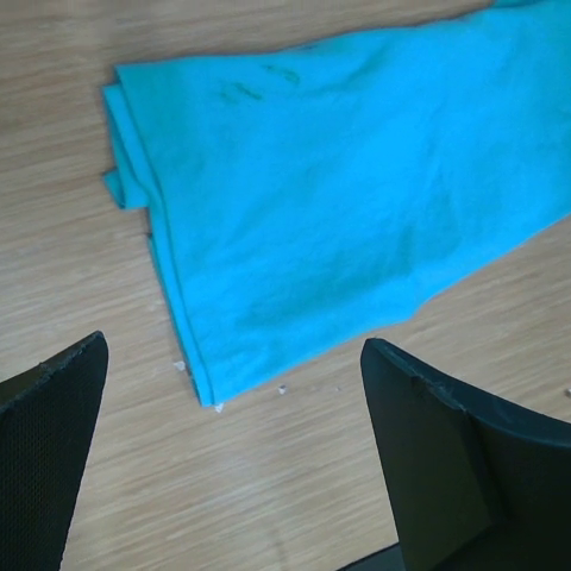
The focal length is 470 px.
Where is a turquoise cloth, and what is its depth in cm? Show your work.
Location: (322, 183)
Edge pixels: (357, 33), (403, 318)
Size in pixels = sqrt((403 - 357)**2 + (318 - 33)**2) = 289 px
Physical size ~ 18.4 cm
Depth = focal length * physical size / size in pixels = 470 * 18.4 / 289 = 29.9 cm
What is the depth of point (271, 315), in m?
0.302
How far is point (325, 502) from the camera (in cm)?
39.0
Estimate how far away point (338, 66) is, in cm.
26.3
